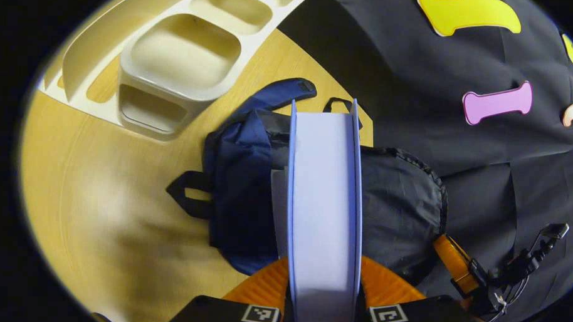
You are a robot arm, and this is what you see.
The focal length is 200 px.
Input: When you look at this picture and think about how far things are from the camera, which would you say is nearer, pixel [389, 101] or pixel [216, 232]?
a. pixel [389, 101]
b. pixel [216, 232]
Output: b
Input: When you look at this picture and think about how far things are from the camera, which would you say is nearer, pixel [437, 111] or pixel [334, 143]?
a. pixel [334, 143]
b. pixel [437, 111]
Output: a
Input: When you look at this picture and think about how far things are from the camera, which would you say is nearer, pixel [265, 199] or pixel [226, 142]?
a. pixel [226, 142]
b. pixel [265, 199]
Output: a
